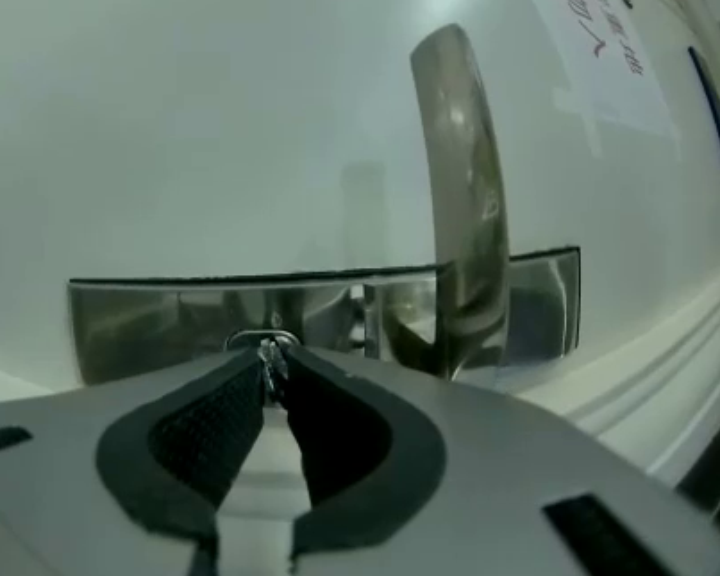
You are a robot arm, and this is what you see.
Q1. Distance between the steel lock plate near [159, 324] and the lever handle near [461, 179] please
A1. Approx. 15.1 cm.

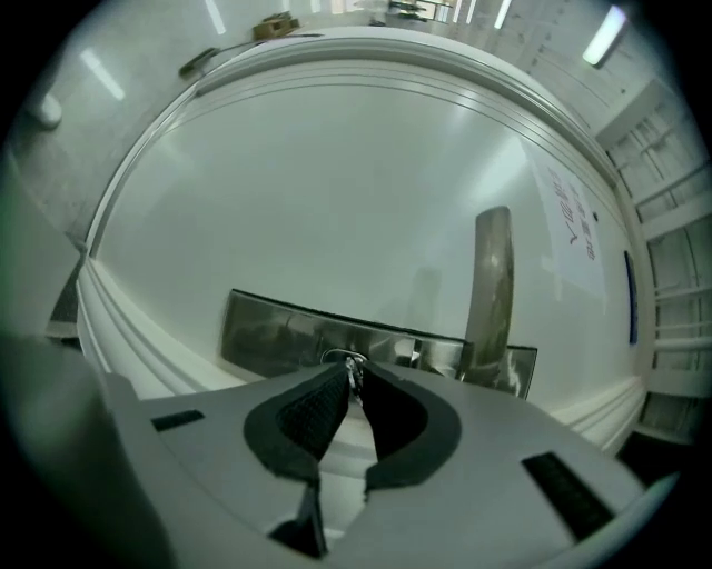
Q2. Distance between the white door near [333, 167] and the metal plate near [278, 330] please
A2. Approx. 18.1 cm.

